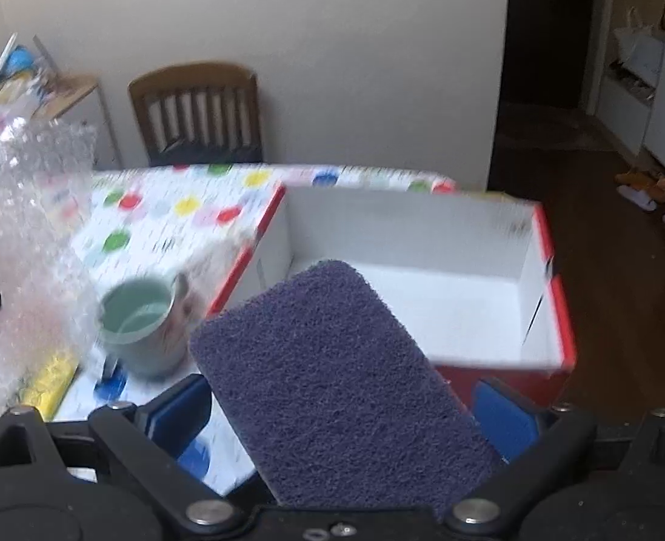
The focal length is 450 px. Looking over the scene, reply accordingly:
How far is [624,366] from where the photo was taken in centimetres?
123.4

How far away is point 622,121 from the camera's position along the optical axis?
225.3cm

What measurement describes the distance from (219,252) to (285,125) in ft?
3.138

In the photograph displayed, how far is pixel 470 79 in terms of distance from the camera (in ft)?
4.084

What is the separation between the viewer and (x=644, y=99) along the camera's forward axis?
199.5 cm

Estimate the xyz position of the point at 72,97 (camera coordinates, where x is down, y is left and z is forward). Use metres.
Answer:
(-0.539, 0.810, 1.163)

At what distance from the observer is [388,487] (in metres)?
0.115

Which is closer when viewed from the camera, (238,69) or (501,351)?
(501,351)

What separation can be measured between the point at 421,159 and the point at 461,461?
1.408m

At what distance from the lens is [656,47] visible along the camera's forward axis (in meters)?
1.873

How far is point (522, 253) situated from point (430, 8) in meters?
0.971

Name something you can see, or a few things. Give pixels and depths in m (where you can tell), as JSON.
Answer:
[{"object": "wooden chair", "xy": [197, 112], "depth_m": 1.335}, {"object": "green mug", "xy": [140, 324]}]

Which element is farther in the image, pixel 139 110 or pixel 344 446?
pixel 139 110

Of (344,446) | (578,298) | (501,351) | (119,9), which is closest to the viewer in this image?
(344,446)

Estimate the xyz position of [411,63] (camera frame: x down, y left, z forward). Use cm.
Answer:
(-61.5, -23.2, 122.8)

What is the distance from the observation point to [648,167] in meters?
2.083

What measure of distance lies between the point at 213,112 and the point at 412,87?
62.0cm

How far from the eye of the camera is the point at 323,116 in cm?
135.7
